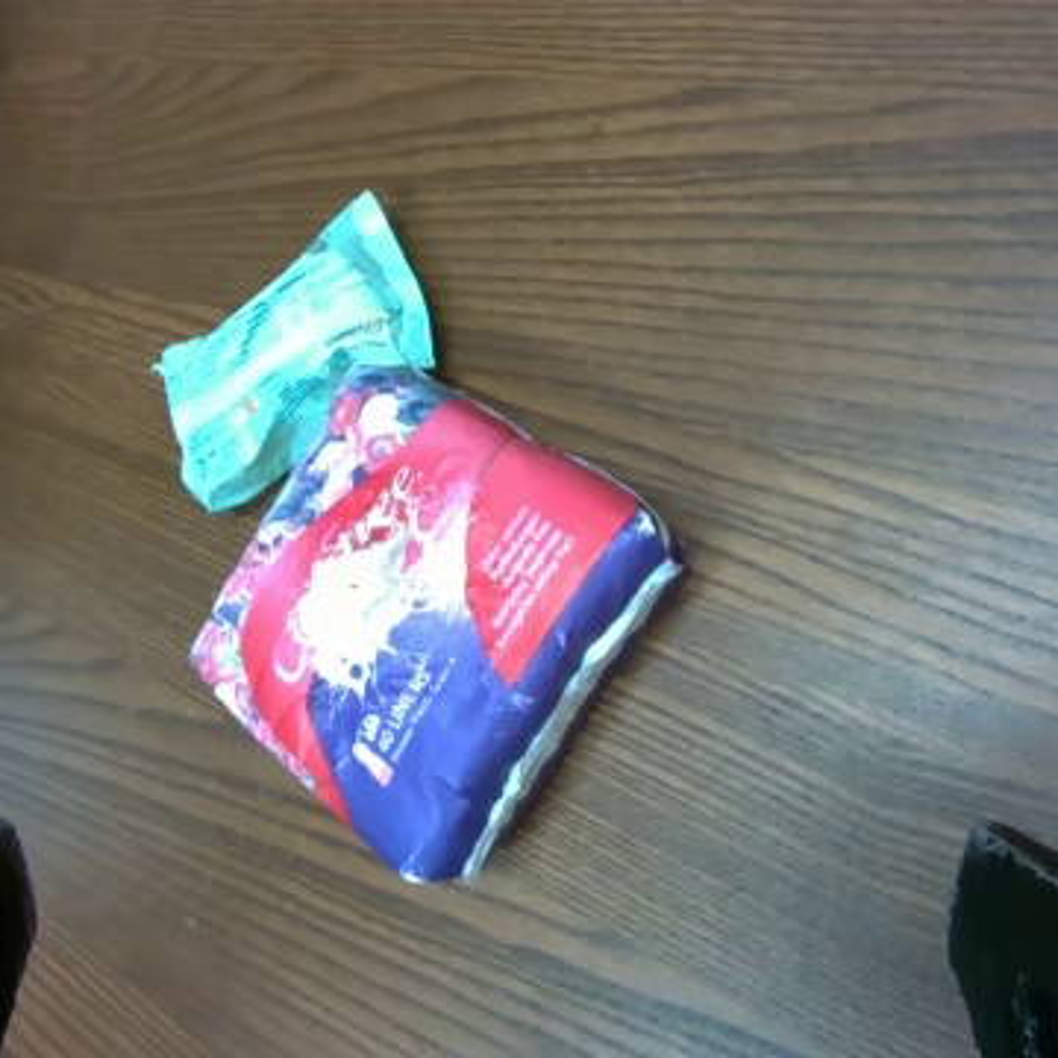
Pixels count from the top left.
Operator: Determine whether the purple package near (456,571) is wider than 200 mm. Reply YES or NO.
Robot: NO
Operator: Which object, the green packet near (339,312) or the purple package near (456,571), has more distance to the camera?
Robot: the green packet
